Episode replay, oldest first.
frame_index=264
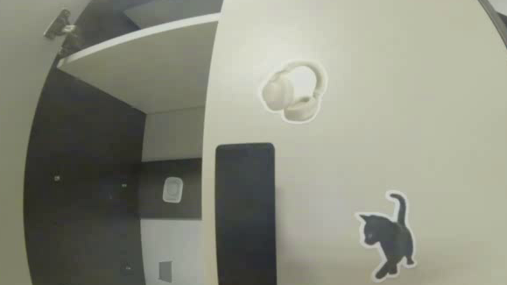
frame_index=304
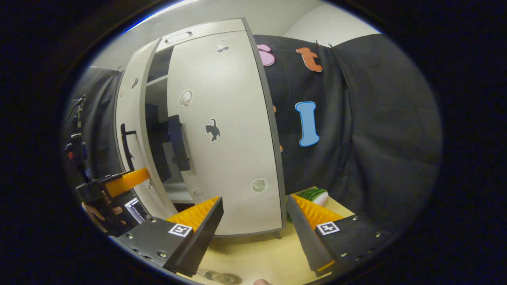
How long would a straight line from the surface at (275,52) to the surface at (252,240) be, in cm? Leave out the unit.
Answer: 119.5
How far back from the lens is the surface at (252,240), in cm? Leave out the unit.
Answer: 41.1
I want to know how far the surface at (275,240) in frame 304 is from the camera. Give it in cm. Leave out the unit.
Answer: 39.2
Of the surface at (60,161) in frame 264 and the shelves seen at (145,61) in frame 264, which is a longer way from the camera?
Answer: shelves seen at (145,61) in frame 264
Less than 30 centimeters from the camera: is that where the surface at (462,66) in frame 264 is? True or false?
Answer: True.
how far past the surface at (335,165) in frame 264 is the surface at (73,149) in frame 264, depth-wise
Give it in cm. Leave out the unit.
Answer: 18.2
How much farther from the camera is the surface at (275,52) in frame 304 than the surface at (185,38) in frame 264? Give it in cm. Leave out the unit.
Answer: 27.4
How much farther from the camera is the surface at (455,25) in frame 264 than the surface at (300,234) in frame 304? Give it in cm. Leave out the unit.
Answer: 9.4
